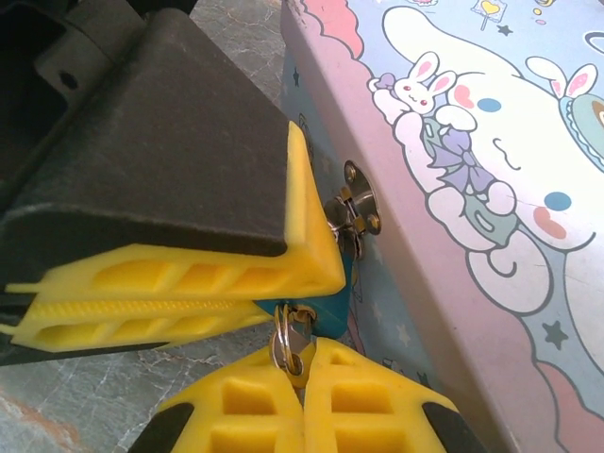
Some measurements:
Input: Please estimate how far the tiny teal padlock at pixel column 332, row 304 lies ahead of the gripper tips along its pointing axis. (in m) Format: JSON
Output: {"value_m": 0.006}
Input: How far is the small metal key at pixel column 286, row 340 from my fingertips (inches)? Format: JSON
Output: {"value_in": 0.6}
